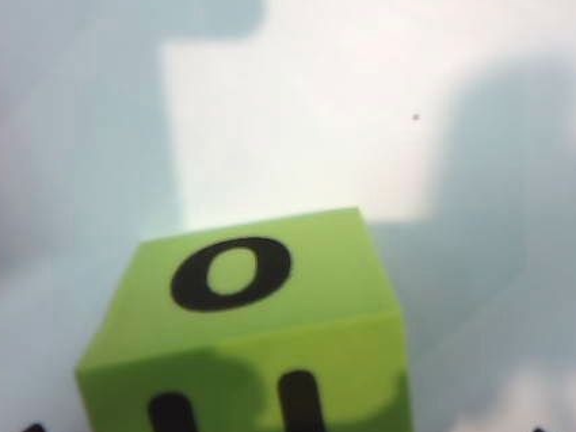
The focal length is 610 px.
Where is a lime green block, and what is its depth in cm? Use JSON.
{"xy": [243, 369], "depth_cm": 9.7}
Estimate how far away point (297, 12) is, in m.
0.127
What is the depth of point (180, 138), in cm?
13.3
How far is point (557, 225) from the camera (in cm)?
15.0
